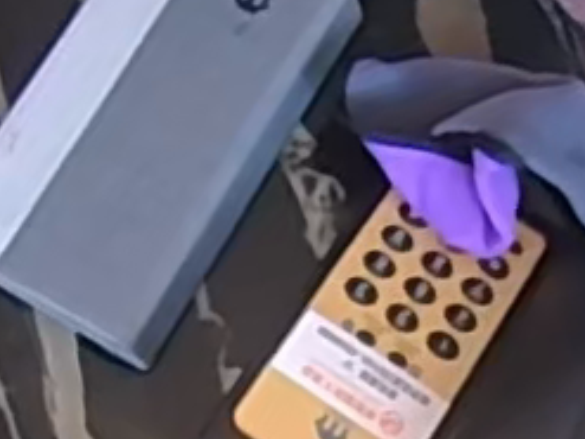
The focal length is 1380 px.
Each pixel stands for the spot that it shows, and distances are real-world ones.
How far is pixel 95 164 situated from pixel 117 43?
0.07m

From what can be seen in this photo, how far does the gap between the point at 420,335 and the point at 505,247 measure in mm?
63

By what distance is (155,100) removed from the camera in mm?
706

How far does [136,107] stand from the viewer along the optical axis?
2.309 feet

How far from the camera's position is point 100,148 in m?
0.70

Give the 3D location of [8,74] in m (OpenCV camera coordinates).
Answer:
(-0.154, -0.078, 0.742)

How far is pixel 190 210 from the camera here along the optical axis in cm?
68.8

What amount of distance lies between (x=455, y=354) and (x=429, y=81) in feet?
0.48

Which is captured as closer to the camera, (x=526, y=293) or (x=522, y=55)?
(x=526, y=293)

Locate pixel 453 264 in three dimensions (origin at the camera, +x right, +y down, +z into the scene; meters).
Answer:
(0.081, 0.023, 0.690)

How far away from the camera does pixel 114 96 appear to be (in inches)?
27.83

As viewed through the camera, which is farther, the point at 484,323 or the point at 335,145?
the point at 335,145

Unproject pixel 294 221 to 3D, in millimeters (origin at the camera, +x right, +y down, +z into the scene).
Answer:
(1, 1, 731)

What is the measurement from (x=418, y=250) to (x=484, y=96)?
9.2 cm

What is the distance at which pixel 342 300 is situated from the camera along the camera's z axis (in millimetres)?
672

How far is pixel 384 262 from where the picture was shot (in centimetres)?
68.6

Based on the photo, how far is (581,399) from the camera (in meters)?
0.70

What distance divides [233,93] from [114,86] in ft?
0.20

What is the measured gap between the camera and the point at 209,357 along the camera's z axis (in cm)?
70.7

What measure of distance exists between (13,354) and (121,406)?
6.2 cm
